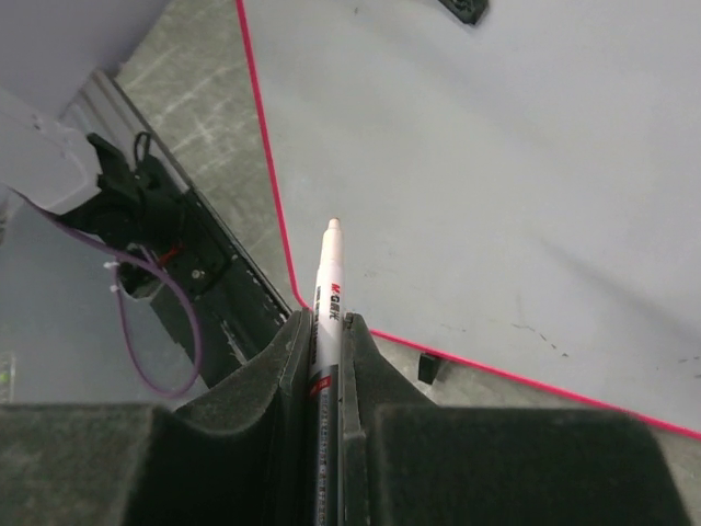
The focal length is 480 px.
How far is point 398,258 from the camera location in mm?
371

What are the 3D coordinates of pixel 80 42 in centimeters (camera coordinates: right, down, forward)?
(-36.8, -30.1, 63.7)

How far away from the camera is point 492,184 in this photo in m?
0.312

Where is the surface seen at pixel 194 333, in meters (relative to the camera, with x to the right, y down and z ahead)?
(-0.159, 0.072, 0.483)

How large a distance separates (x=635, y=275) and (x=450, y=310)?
0.126m

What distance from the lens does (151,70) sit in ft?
2.060

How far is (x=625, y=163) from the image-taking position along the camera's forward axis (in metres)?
0.268

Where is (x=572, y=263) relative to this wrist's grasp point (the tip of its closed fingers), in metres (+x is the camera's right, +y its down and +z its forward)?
(0.149, -0.018, 0.155)

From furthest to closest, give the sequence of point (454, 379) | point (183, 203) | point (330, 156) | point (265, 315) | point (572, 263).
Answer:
point (183, 203) > point (265, 315) > point (454, 379) > point (330, 156) > point (572, 263)

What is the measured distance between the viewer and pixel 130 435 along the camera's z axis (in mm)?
34

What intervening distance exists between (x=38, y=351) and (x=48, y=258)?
128 mm

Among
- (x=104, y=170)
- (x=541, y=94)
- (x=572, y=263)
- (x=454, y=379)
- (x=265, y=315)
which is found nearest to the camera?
(x=541, y=94)

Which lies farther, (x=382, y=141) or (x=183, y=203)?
(x=183, y=203)

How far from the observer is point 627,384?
314 mm

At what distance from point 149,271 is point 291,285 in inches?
6.57

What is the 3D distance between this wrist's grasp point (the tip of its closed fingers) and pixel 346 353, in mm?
47

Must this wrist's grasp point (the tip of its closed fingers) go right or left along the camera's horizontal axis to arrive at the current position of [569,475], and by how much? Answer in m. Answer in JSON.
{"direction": "right", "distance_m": 0.021}

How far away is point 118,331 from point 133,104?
30.3 cm

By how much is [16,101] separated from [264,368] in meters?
0.389

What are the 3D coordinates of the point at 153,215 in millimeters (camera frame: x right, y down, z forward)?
(-210, -51, 503)

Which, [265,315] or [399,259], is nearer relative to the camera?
[399,259]

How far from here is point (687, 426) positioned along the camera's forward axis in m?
0.305

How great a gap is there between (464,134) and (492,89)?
0.032m

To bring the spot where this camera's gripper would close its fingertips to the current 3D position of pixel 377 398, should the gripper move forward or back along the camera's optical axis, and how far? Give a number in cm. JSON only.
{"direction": "back", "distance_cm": 7.0}

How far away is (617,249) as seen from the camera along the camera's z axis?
28.7 centimetres

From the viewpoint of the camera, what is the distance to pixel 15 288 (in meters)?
0.682
